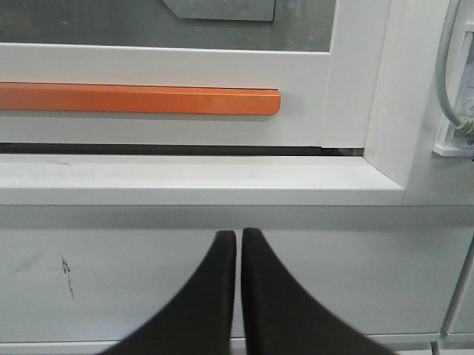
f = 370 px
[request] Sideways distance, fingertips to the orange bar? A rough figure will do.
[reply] Approximately 22 centimetres left.
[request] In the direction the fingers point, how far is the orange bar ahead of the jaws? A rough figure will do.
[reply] The orange bar: 28 centimetres.
